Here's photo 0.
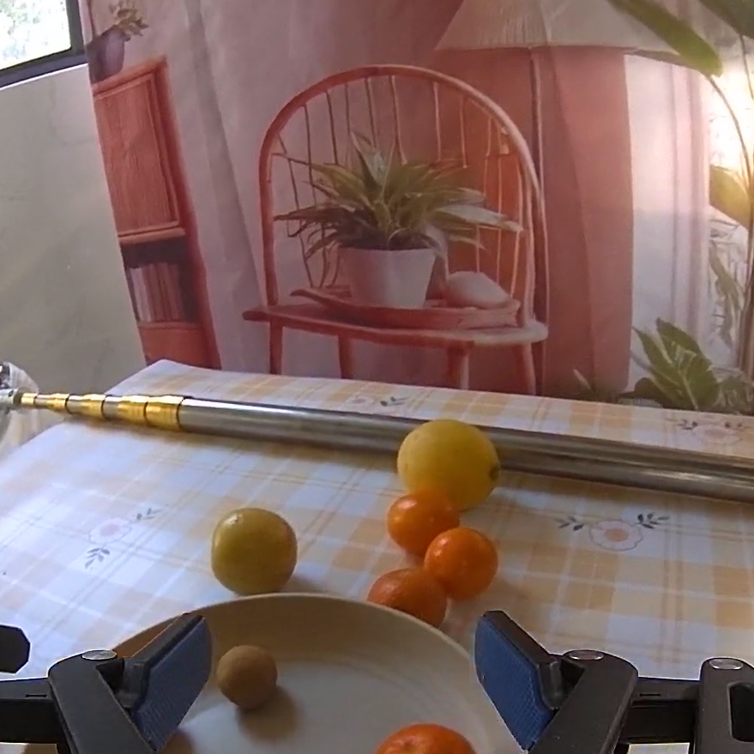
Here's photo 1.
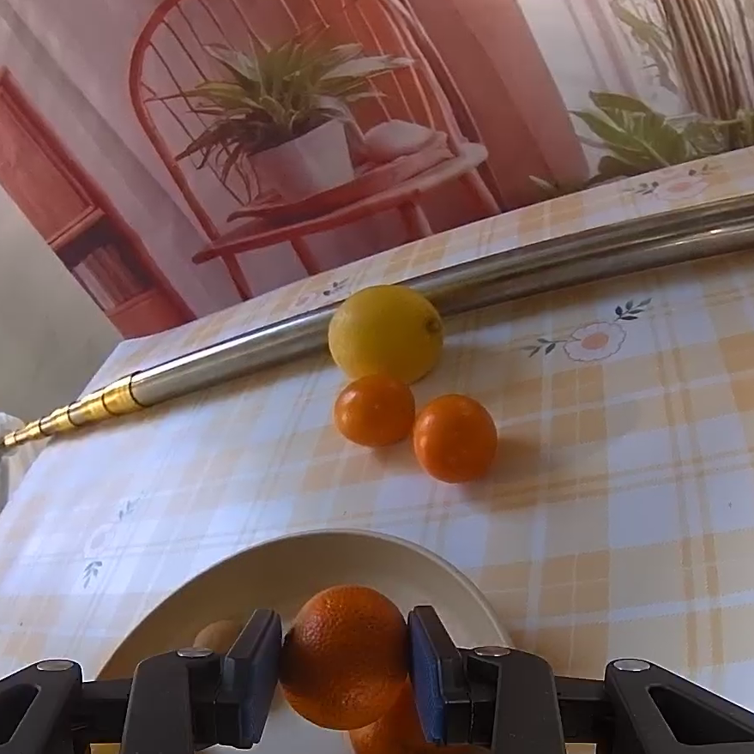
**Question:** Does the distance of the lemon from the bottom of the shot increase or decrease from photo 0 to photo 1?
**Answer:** increase

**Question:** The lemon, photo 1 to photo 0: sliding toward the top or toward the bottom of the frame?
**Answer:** toward the bottom

